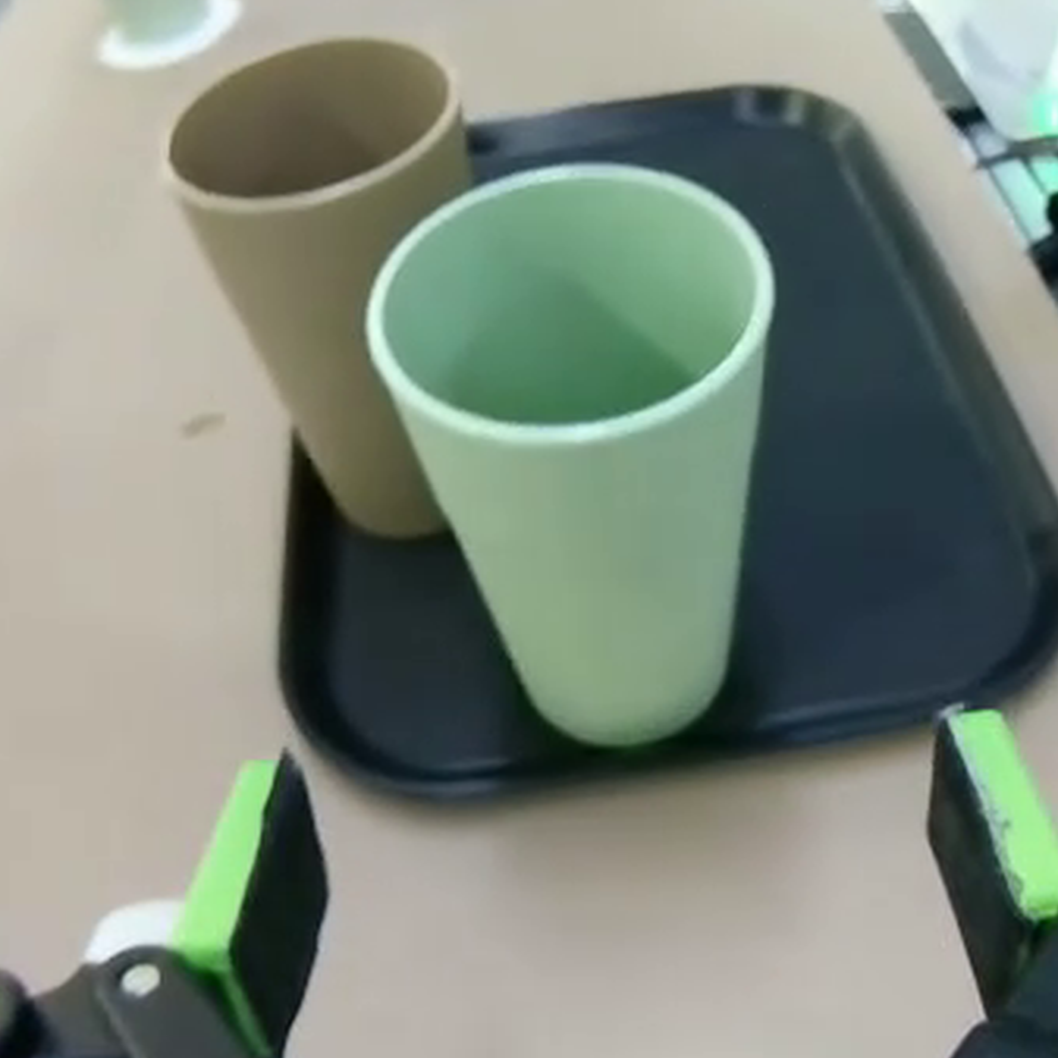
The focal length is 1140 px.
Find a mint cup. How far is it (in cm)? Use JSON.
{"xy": [594, 456], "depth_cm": 21.7}
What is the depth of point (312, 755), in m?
0.346
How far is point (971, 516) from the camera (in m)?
0.376
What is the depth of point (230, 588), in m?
0.394
